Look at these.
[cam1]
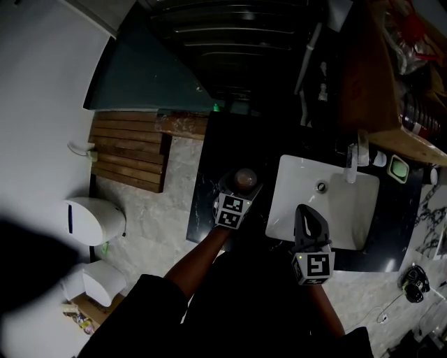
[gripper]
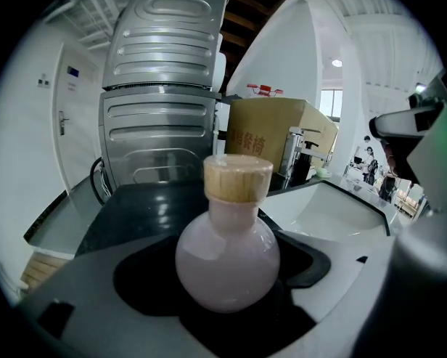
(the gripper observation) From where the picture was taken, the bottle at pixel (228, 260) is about 6.7 centimeters away.
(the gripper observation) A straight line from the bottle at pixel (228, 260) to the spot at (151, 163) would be 50.0 centimeters long.
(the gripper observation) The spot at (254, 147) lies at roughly 53.4 centimeters from the camera.
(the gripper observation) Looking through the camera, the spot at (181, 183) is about 25.0 centimeters away.
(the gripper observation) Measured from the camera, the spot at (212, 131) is 48.9 centimeters away.
